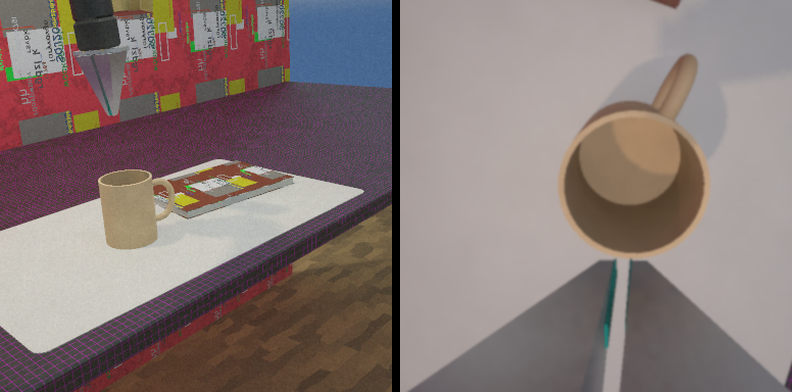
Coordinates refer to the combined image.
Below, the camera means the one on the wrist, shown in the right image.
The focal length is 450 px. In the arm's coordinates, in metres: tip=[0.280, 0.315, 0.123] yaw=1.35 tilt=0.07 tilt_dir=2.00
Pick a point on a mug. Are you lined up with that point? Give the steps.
Mug: at (637, 174)
Going straight down, the gripper lands at: (620, 160)
Error right in the picture ≈ 0.011 m
Error up in the picture ≈ -0.010 m
Picture right, in the arm's axes = (cos(yaw), sin(yaw)) = (cos(1.35), sin(1.35)) = (0.219, 0.976)
Picture up, in the arm's axes = (-sin(yaw), cos(yaw)) = (-0.976, 0.219)
Move = error right × picture right + error up × picture up = 0.011 × (0.219, 0.976) + (-0.010) × (-0.976, 0.219) = (0.012, 0.009) m
Goal = tip + move = (0.280, 0.315) + (0.012, 0.009) = (0.292, 0.324) m
Length of the move = √(0.012² + 0.009²) = 0.015 m
Lined up (within 0.02 m)? 0.015 < 0.02, so yes
